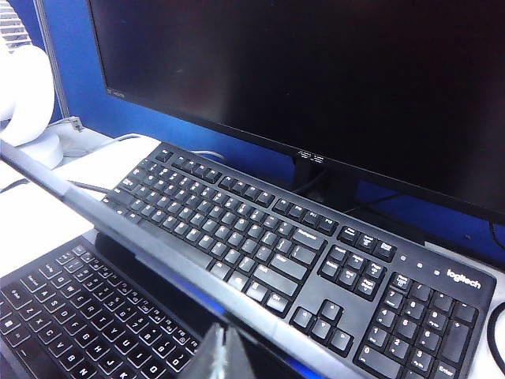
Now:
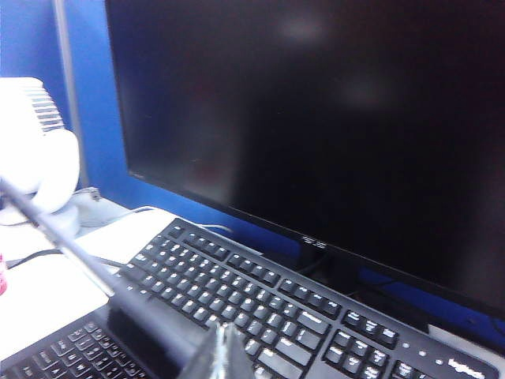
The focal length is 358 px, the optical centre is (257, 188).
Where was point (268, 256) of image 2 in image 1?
[262, 178]
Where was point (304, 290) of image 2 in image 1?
[300, 209]
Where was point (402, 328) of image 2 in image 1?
[400, 241]
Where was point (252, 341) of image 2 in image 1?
[246, 259]
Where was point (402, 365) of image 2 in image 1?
[399, 277]
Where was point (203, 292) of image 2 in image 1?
[195, 214]
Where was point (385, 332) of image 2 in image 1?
[382, 245]
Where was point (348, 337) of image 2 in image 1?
[344, 252]
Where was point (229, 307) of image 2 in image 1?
[222, 227]
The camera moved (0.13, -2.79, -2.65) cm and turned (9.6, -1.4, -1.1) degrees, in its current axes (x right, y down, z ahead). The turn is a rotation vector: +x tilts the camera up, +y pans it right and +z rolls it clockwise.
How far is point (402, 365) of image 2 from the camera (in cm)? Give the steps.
Match in image 1: (399, 277)
Lens distortion: small
With the camera's turn undone = (399, 277) rotated by (-9.6, 1.4, 1.1) degrees = (416, 349)
Parallax in y = 349 - 365 = -16 px
Pixels from centre = 349 - 188 = 161 px
Depth = (focal length * move down - pixels from centre * move ahead) / parallax = (358 * (-2.79) - 161 * (-2.65)) / (-16) = (-998.82 - (-426.65)) / (-16) = -572.17 / (-16) = 35.8 cm
